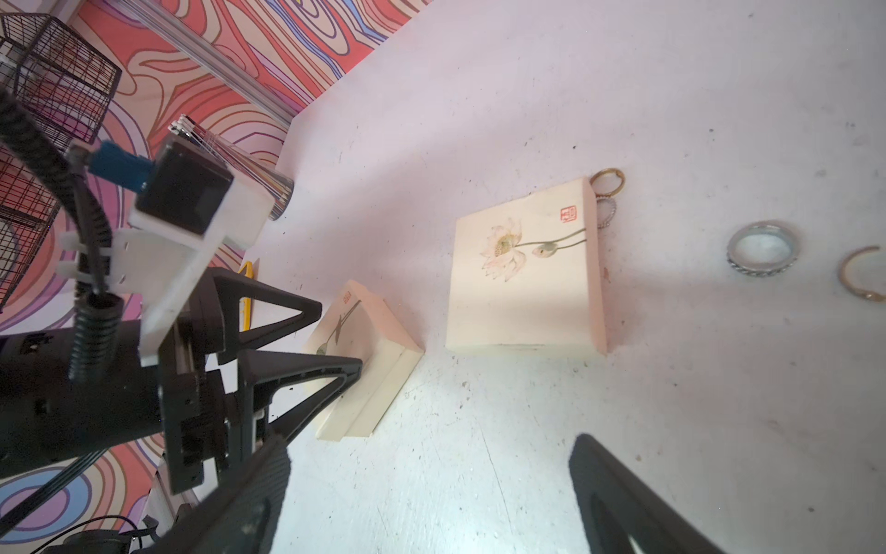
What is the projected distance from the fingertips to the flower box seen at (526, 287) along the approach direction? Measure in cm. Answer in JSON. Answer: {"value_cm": 9.6}
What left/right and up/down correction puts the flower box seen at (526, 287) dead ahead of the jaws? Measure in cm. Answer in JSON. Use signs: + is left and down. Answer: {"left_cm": -5.5, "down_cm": -0.2}
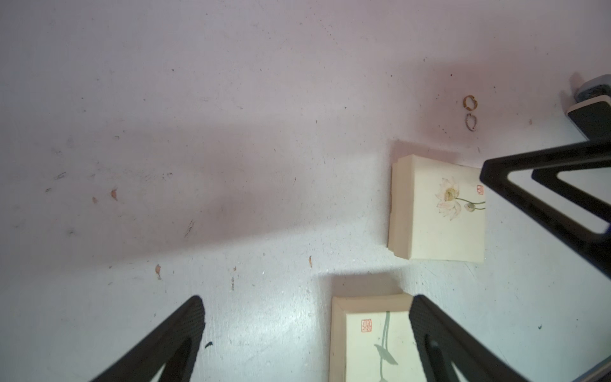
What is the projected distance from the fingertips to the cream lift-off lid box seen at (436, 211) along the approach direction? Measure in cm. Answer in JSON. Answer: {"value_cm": 10.1}
